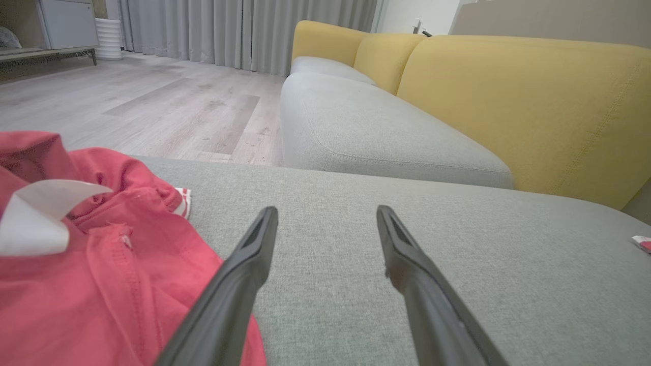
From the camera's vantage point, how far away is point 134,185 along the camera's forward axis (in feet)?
0.544

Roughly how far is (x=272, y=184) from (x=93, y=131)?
129.2 cm

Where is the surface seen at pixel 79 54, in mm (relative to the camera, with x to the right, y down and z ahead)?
(-2261, -1286, 2137)

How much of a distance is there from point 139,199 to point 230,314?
0.136 metres

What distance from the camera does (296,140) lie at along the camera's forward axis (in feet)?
2.220

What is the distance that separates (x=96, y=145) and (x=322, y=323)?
4.216 feet

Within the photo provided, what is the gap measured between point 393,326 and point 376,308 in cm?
1.4

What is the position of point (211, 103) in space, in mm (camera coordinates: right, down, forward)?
(-803, -638, 1721)

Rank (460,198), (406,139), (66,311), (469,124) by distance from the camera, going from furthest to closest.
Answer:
(469,124)
(406,139)
(460,198)
(66,311)

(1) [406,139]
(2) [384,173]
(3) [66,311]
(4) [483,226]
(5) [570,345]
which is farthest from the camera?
(1) [406,139]

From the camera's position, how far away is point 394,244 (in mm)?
84

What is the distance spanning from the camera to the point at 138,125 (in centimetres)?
120.0

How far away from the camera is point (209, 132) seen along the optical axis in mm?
1283

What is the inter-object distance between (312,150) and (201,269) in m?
0.430

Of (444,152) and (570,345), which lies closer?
(570,345)

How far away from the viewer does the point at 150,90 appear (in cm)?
170.5

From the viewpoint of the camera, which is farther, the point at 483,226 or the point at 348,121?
the point at 348,121

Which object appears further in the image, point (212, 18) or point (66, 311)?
point (212, 18)

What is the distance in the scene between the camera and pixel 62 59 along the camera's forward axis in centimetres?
202.8

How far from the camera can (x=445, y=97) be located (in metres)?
1.034

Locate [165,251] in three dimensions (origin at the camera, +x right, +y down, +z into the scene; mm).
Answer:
(-106, 38, 162)

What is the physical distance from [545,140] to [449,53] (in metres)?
0.636

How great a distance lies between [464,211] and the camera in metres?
0.295
